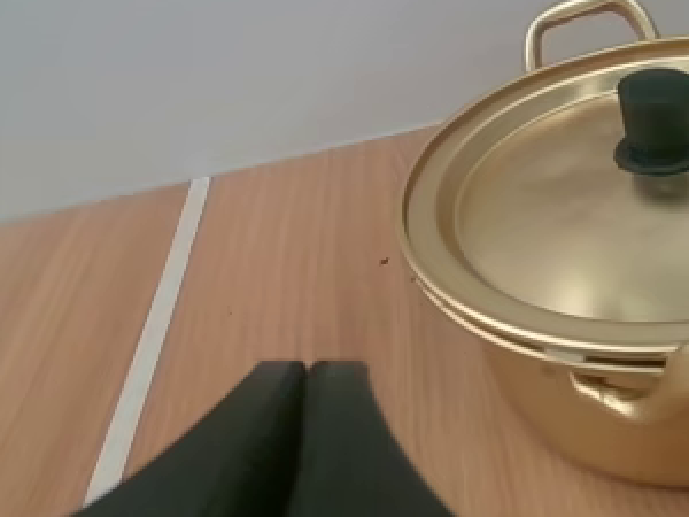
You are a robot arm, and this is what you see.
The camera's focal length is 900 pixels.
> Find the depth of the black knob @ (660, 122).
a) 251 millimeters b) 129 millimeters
a
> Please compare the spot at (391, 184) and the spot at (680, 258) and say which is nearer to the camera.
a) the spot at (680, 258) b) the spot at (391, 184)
a
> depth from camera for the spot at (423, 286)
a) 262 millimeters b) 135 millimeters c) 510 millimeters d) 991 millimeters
a
